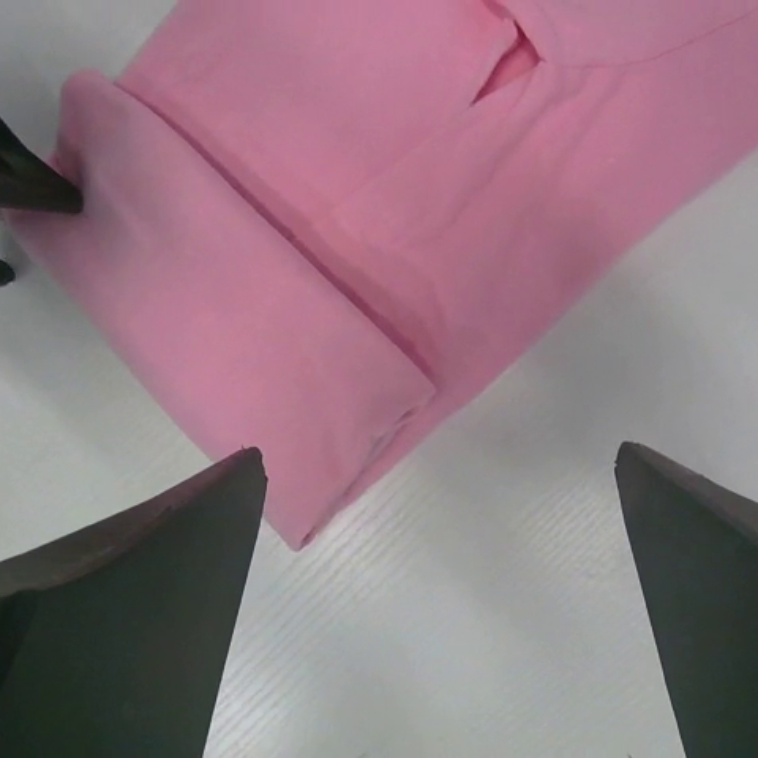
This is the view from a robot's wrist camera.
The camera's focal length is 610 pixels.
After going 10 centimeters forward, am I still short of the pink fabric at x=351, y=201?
yes
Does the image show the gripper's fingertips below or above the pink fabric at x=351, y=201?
The gripper's fingertips appear below the pink fabric at x=351, y=201 in the image.
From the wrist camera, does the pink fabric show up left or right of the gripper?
Left, that's it.
